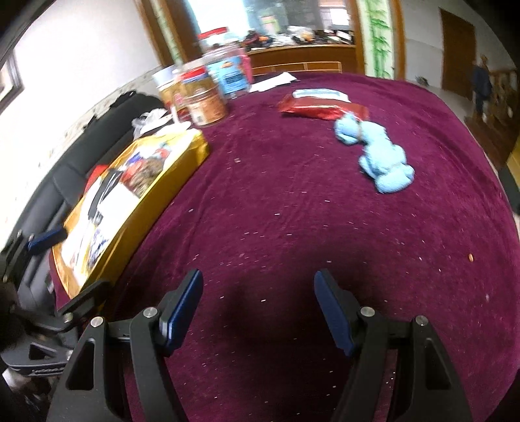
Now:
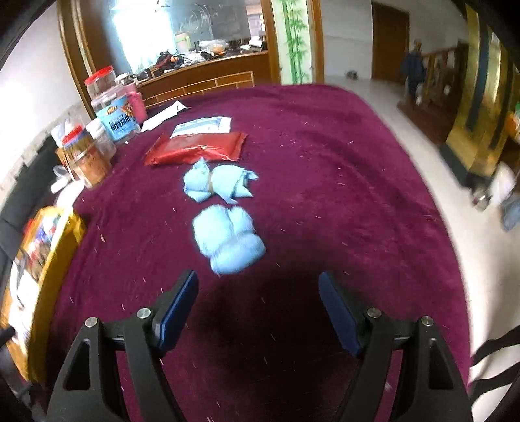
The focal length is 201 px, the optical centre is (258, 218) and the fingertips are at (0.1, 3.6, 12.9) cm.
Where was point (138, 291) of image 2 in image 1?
[298, 202]
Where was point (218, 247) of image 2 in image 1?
[390, 166]
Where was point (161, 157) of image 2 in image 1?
[297, 108]
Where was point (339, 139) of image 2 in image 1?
[437, 128]
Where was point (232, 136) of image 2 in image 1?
[357, 106]
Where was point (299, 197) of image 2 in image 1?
[420, 158]
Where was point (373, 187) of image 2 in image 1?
[465, 165]
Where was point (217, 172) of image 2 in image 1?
[365, 125]
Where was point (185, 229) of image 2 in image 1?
[340, 161]
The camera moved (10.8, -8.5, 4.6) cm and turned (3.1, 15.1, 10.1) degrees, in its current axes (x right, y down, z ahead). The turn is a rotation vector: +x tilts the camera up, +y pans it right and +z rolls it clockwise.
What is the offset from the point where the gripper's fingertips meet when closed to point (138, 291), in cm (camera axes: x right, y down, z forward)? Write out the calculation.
Match in image 1: (298, 202)
Lens distortion: too large to triangulate
Depth ≈ 17.2 cm
Right of the camera ≈ -12.6 cm
Down from the camera ≈ 7.7 cm
From the fingertips = (right, down, depth) − fingertips = (-12.6, 7.7, 17.2) − (0.1, 3.6, 12.9) = (-12.7, 4.1, 4.3) cm
Between the fingers? no
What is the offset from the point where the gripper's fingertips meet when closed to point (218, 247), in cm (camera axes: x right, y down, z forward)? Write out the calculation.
Match in image 1: (390, 166)
Lens distortion: too large to triangulate
Depth ≈ 16.1 cm
Right of the camera = (x − centre x) × depth / focal length = (218 − 258) × 16.1 / 201 = -3.2 cm
Down from the camera = (y − centre y) × depth / focal length = (247 − 218) × 16.1 / 201 = 2.3 cm
From the fingertips = (right, down, depth) − fingertips = (-3.2, 2.3, 16.1) − (0.1, 3.6, 12.9) = (-3.3, -1.3, 3.2) cm
Between the fingers? no
